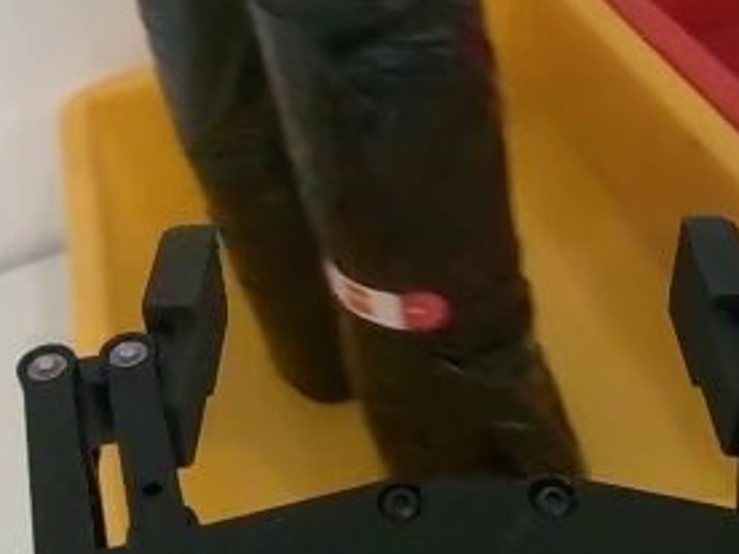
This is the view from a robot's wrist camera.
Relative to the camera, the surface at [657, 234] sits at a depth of 32.8 centimetres.
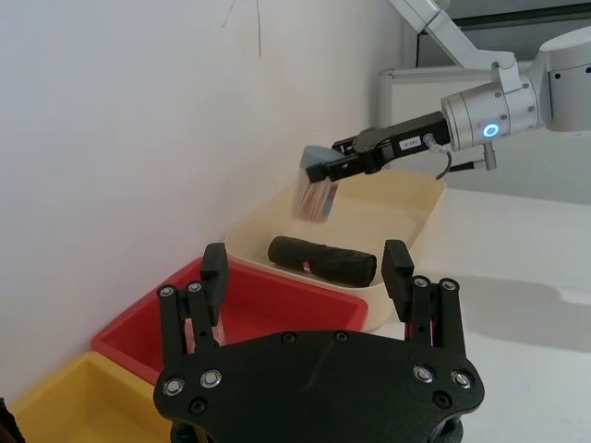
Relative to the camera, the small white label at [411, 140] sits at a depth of 35.1 centimetres.
